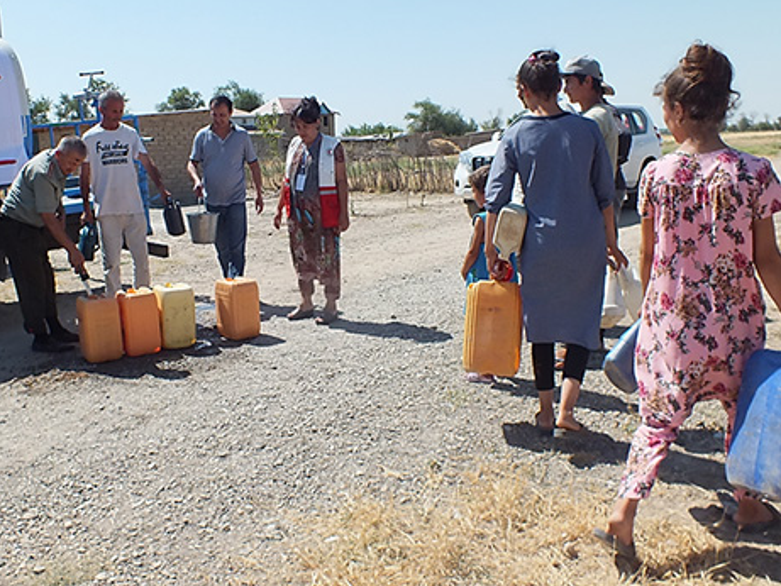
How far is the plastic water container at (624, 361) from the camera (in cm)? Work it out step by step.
Endpoints: (634, 322), (631, 394)
Real size ≈ 28.1 cm
Size in pixels = √((634 - 631)² + (394 - 322)²) = 72 px
Focal length ≈ 790 px
Depth = focal length · real size / size in pixels = 790 · 28.1 / 72 = 308.3 cm
